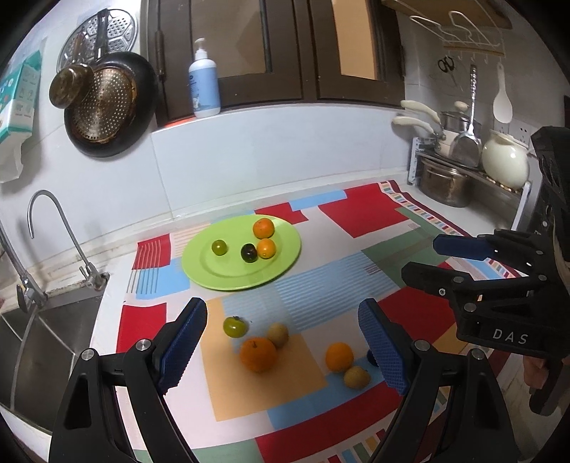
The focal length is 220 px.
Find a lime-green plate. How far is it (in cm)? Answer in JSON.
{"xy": [214, 274], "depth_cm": 34.4}
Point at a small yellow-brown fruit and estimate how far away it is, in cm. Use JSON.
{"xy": [277, 333], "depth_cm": 23.2}
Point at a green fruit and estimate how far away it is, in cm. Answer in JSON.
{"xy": [234, 326], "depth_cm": 24.4}
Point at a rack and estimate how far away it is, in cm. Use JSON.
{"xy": [460, 167], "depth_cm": 41.9}
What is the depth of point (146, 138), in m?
0.344
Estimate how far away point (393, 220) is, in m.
0.453
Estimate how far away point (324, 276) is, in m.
0.333
